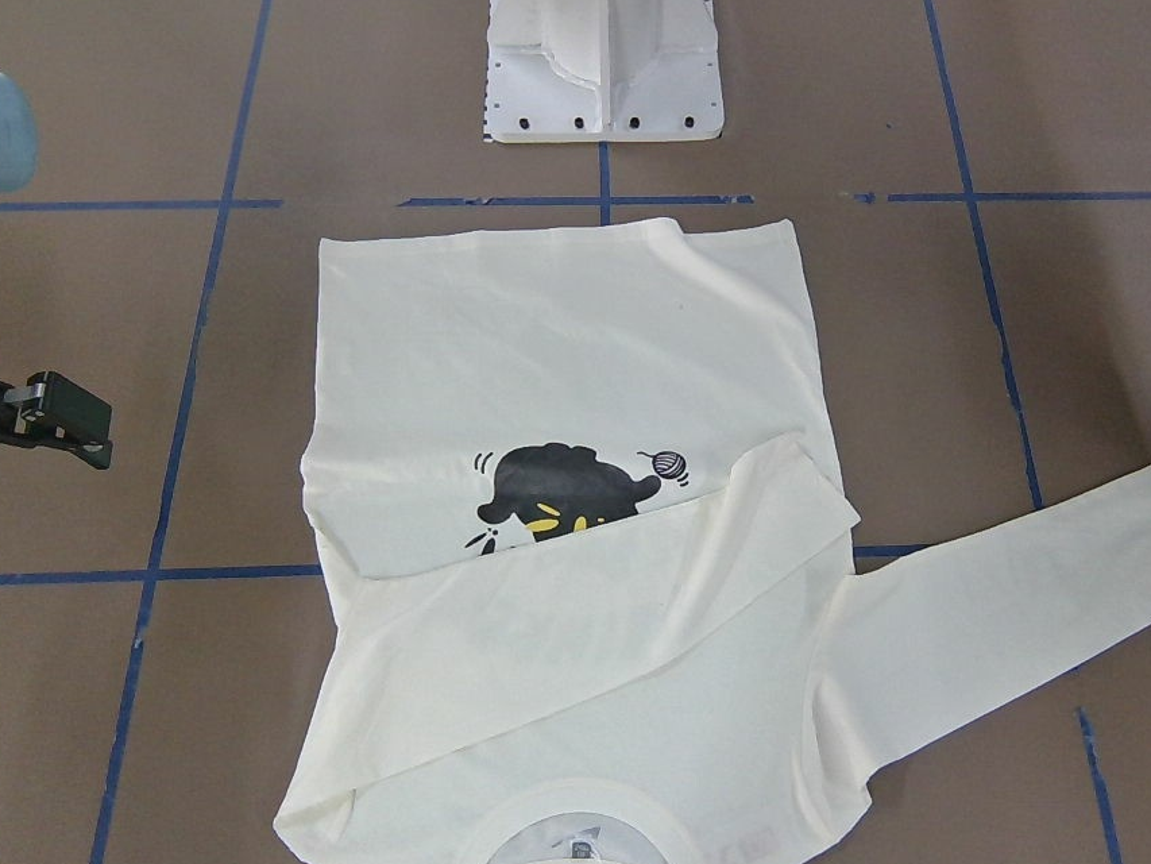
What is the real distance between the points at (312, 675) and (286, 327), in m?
0.348
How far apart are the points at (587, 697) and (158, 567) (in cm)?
39.4
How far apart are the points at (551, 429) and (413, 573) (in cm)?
18.1
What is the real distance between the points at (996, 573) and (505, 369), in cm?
49.8
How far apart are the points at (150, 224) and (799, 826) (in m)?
0.863
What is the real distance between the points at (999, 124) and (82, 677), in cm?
107.3
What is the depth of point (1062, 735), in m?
0.786
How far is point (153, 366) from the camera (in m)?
0.891
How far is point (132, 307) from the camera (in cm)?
92.1
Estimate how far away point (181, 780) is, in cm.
74.8
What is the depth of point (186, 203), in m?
0.972
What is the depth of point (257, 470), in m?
0.852
